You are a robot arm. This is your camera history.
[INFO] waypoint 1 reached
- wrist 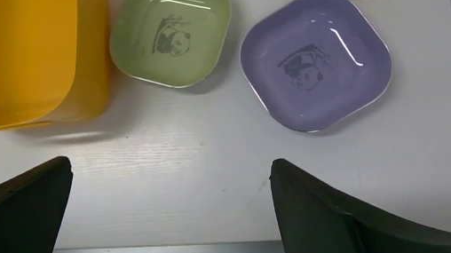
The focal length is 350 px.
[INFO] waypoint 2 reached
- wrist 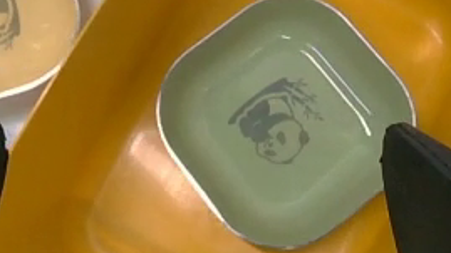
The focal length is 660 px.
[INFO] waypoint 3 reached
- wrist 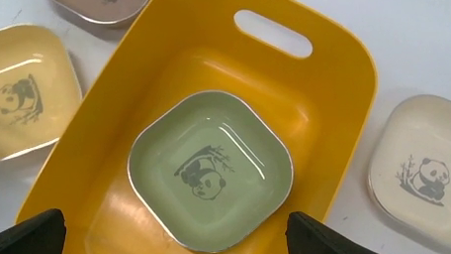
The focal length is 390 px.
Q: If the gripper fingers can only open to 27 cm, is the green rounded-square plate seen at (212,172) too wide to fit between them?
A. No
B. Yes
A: A.
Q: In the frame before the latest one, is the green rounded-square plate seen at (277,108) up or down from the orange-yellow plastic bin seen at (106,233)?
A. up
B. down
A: A.
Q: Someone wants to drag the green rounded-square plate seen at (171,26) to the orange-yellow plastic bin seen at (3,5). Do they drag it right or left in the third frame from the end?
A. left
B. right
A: A.
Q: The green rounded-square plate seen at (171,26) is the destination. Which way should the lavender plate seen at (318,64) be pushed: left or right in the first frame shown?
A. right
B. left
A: B.
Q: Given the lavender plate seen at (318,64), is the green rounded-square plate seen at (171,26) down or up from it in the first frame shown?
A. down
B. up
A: B.
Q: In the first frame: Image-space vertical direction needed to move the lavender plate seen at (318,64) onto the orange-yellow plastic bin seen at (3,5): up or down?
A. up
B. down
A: A.
